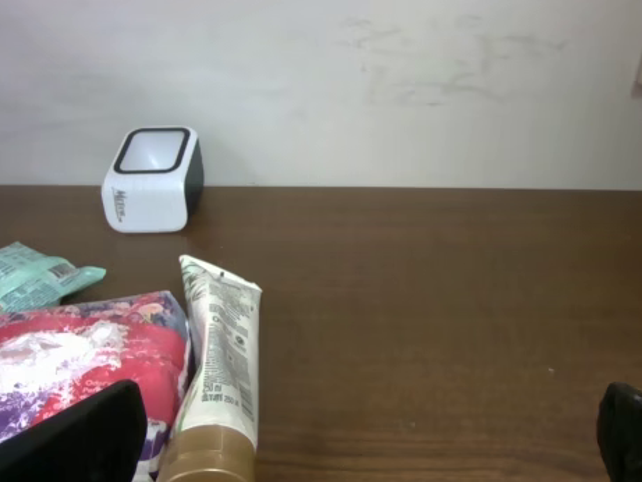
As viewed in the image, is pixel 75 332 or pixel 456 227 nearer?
pixel 75 332

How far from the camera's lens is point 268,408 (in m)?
0.308

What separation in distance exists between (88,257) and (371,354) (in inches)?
12.82

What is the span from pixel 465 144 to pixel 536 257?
0.203 metres

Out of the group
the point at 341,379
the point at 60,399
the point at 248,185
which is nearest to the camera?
the point at 60,399

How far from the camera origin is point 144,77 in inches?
23.17

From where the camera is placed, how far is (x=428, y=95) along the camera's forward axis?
22.14 inches

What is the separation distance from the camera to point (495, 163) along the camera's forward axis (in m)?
0.597

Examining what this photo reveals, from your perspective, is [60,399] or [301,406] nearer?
[60,399]

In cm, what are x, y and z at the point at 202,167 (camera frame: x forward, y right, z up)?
(62.2, -15.6, 9.8)

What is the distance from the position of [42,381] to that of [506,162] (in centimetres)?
55.5

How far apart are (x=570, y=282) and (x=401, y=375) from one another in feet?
0.683

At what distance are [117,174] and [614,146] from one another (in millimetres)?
620

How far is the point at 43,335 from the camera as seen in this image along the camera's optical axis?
29.4 cm

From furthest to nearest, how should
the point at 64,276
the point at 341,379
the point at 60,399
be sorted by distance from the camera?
the point at 64,276, the point at 341,379, the point at 60,399

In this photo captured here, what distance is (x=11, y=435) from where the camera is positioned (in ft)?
0.781

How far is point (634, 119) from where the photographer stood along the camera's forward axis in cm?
54.8

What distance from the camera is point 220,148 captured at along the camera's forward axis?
24.59 inches

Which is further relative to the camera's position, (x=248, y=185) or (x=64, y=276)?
(x=248, y=185)

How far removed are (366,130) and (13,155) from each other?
0.486 meters

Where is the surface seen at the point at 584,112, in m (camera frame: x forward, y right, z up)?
(0.551, 0.341, 0.167)

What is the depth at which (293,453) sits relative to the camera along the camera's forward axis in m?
0.277

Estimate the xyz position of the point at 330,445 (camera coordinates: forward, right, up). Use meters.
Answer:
(0.280, 0.007, -0.126)
